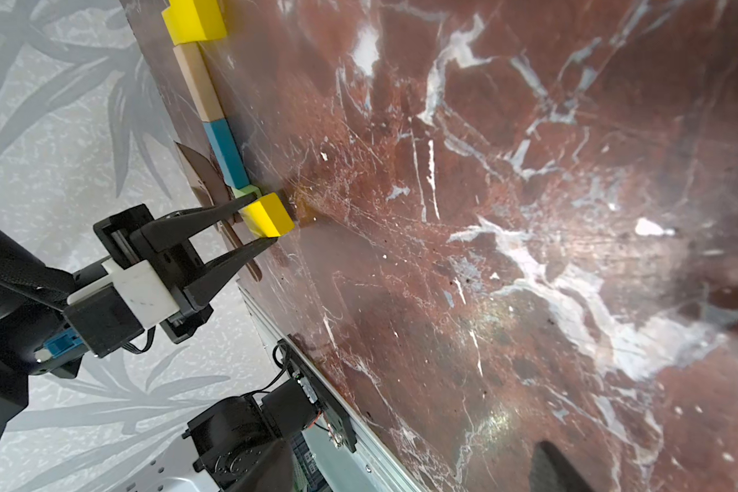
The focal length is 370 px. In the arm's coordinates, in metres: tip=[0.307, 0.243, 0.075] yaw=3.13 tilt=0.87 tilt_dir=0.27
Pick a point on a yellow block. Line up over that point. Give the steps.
Yellow block: pixel (269, 221)
Spot straight below the gripper: (559, 313)
Gap right in the image ~ -0.228 m
Gap up in the image ~ -0.077 m (measured in the arm's xy plane; from this camera angle, the point appears above the landing spot)
Image right, in the arm's axes = (cos(yaw), sin(yaw)) = (cos(3.13), sin(3.13)) = (-1.000, 0.012)
Image up, in the arm's axes = (-sin(yaw), cos(yaw)) = (-0.012, -1.000)
Move = gap right * image right + gap up * image up = -0.228 * (-1.000, 0.012) + (-0.077) * (-0.012, -1.000) = (0.229, 0.074) m
Target = tip + move = (0.307, 0.243) + (0.229, 0.074) = (0.536, 0.317) m
Distance to move = sqrt(0.229**2 + 0.074**2) = 0.241 m
Lined up before the move (within 0.02 m)? 0.241 >= 0.02, so no
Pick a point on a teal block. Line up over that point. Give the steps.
Teal block: pixel (217, 131)
Spot straight below the gripper: (559, 313)
Gap right in the image ~ -0.328 m
Gap up in the image ~ -0.040 m (measured in the arm's xy plane; from this camera angle, the point appears above the landing spot)
Image right, in the arm's axes = (cos(yaw), sin(yaw)) = (cos(3.13), sin(3.13)) = (-1.000, 0.012)
Image up, in the arm's axes = (-sin(yaw), cos(yaw)) = (-0.012, -1.000)
Move = gap right * image right + gap up * image up = -0.328 * (-1.000, 0.012) + (-0.040) * (-0.012, -1.000) = (0.328, 0.036) m
Target = tip + move = (0.307, 0.243) + (0.328, 0.036) = (0.635, 0.279) m
Distance to move = sqrt(0.328**2 + 0.036**2) = 0.330 m
Lined up before the move (within 0.02 m)? 0.330 >= 0.02, so no
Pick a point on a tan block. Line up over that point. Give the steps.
Tan block: pixel (187, 53)
Spot straight below the gripper: (559, 313)
Gap right in the image ~ -0.343 m
Gap up in the image ~ 0.019 m
Image right, in the arm's axes = (cos(yaw), sin(yaw)) = (cos(3.13), sin(3.13)) = (-1.000, 0.012)
Image up, in the arm's axes = (-sin(yaw), cos(yaw)) = (-0.012, -1.000)
Move = gap right * image right + gap up * image up = -0.343 * (-1.000, 0.012) + 0.019 * (-0.012, -1.000) = (0.343, -0.023) m
Target = tip + move = (0.307, 0.243) + (0.343, -0.023) = (0.650, 0.220) m
Distance to move = sqrt(0.343**2 + (-0.023)**2) = 0.344 m
Lined up before the move (within 0.02 m)? 0.344 >= 0.02, so no
